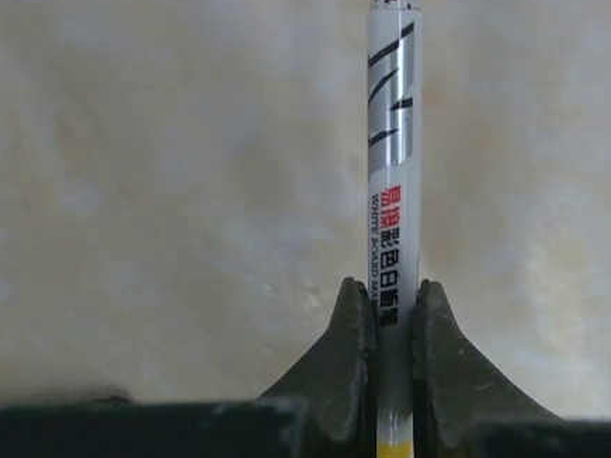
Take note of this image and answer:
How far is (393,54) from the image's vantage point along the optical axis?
0.101 m

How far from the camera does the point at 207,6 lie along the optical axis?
0.180 m

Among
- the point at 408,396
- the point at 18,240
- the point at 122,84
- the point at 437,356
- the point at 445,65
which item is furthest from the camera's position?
the point at 18,240

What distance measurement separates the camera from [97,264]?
0.684ft

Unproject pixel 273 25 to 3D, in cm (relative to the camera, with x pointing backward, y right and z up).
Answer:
(-17.6, -0.9, 5.8)

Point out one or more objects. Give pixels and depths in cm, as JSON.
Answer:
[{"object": "white pen", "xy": [391, 132], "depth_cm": 10.7}]

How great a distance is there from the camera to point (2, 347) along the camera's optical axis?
225 millimetres

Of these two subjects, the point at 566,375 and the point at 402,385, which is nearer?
the point at 402,385

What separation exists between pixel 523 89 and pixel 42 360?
18.1 centimetres

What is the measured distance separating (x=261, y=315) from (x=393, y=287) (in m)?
0.086

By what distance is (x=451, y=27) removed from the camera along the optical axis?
16.3 centimetres

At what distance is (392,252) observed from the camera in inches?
4.58

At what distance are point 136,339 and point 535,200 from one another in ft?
0.445

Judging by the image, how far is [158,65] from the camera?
0.188 meters

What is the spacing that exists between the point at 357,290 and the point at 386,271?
17 mm

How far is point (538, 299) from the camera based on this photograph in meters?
0.173

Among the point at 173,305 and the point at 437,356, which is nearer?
the point at 437,356

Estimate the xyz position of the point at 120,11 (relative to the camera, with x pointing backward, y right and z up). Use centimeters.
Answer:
(-18.7, -5.4, 6.4)
